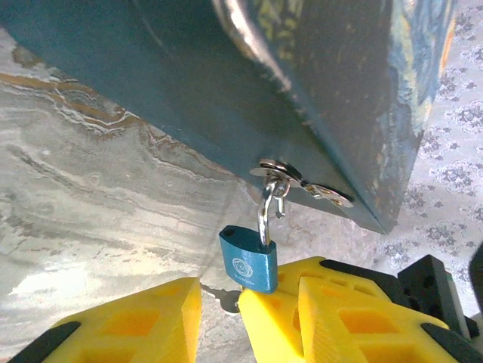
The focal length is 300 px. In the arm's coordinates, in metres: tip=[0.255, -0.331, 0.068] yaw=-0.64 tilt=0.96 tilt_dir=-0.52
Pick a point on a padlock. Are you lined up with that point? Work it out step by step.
Padlock: pixel (247, 261)
Spot straight below the gripper: (145, 242)
Gap right in the image ≈ 0.019 m
Gap up in the image ≈ -0.003 m
Image right, in the arm's axes = (cos(yaw), sin(yaw)) = (cos(-0.64), sin(-0.64)) = (0.802, -0.597)
Image up, in the arm's axes = (-sin(yaw), cos(yaw)) = (0.597, 0.802)
Move = gap right · image right + gap up · image up = 0.019 · (0.802, -0.597) + (-0.003) · (0.597, 0.802) = (0.013, -0.014) m
New position = tip + move = (0.255, -0.331) + (0.013, -0.014) = (0.268, -0.345) m
Length of the move = √(0.013² + (-0.014)²) = 0.019 m
Lined up (within 0.02 m)? 0.019 < 0.02, so yes
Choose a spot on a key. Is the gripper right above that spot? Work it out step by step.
Key: pixel (226, 302)
Spot straight below the gripper: (145, 242)
Gap right in the image ≈ 0.050 m
Gap up in the image ≈ -0.067 m
Image right, in the arm's axes = (cos(yaw), sin(yaw)) = (cos(-0.64), sin(-0.64)) = (0.802, -0.597)
Image up, in the arm's axes = (-sin(yaw), cos(yaw)) = (0.597, 0.802)
Move = gap right · image right + gap up · image up = 0.050 · (0.802, -0.597) + (-0.067) · (0.597, 0.802) = (0.000, -0.084) m
New position = tip + move = (0.255, -0.331) + (0.000, -0.084) = (0.255, -0.415) m
Length of the move = √(0.000² + (-0.084)²) = 0.084 m
Lined up (within 0.02 m)? 0.084 ≥ 0.02, so no
